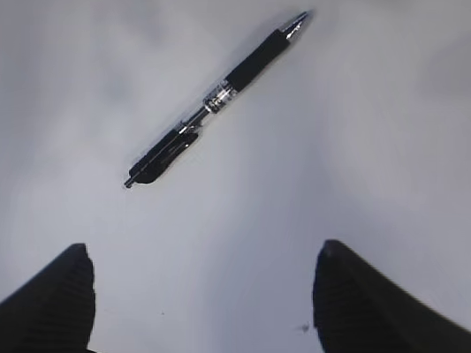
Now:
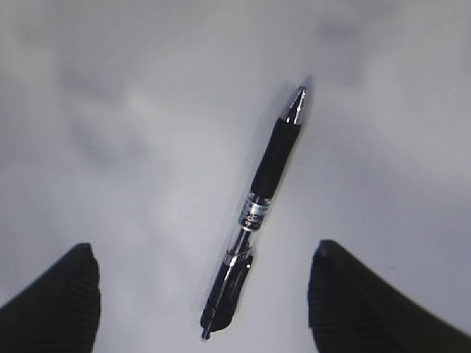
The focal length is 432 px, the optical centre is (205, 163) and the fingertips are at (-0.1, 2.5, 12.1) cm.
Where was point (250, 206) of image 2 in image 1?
[219, 91]
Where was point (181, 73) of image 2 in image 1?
out of view
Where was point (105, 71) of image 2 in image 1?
out of view
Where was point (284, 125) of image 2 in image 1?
[276, 38]
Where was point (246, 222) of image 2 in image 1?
[210, 103]
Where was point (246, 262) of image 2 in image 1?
[191, 137]
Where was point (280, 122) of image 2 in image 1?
[276, 33]
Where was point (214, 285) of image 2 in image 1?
[155, 146]
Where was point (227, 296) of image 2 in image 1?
[161, 159]
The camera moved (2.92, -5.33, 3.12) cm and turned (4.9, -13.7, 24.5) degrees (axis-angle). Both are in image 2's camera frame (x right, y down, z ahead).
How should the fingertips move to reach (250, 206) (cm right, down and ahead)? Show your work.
Match in image 1: (219, 91)
Lens distortion: small
With the camera's turn undone = (219, 91) rotated by (-4.9, 13.7, -24.5) degrees = (297, 105)
Shift in y = 105 − 206 = -101 px
Pixels from centre = 105 − 163 = -58 px
Depth = (focal length × move down − pixels from centre × move ahead) ÷ shift = (432 × (-5.33) − (-58) × 3.12) ÷ (-101) = (-2302.56 − (-180.96)) ÷ (-101) = -2121.6 ÷ (-101) = 21.0 cm
Right of the camera = (x − centre x) × depth ÷ focal length = (250 − 205) × 21.0 ÷ 432 = 2.2 cm
Down from the camera = (y − centre y) × depth ÷ focal length = (206 − 163) × 21.0 ÷ 432 = 2.1 cm
From the fingertips = (right, down, depth) − fingertips = (2.2, 2.1, 21.0) − (-0.1, 2.5, 12.1) = (2.3, -0.4, 8.9) cm
Would closing now pinch that exact spot? no
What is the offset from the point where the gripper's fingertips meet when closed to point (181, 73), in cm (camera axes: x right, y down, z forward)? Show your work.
Match in image 1: out of view, so can't triangulate
Estimated depth ≈ 21.0 cm
Right of the camera = (x − centre x) × depth ÷ focal length = (181 − 205) × 21.0 ÷ 432 = -1.2 cm
Down from the camera = (y − centre y) × depth ÷ focal length = (73 − 163) × 21.0 ÷ 432 = -4.4 cm
From the fingertips = (right, down, depth) − fingertips = (-1.2, -4.4, 21.0) − (-0.1, 2.5, 12.1) = (-1.1, -6.9, 8.9) cm
Would closing now pinch that exact spot? no
